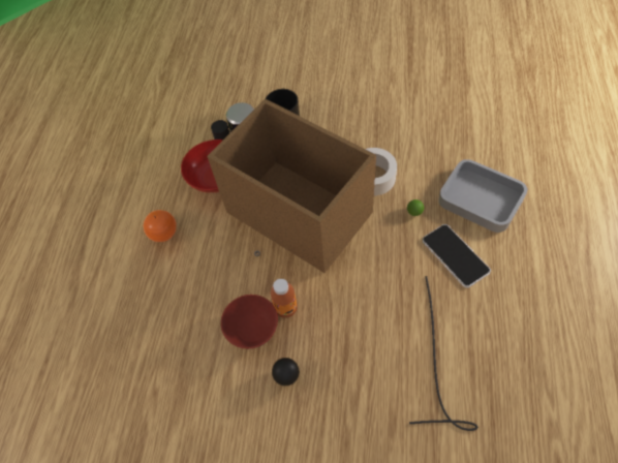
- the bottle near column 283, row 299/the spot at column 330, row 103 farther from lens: the spot at column 330, row 103
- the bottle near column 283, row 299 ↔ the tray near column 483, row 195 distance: 0.56 meters
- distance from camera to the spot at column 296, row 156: 1.37 meters
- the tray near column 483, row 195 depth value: 1.36 meters
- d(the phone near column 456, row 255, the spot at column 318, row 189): 0.37 meters
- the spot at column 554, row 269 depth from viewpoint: 1.26 meters
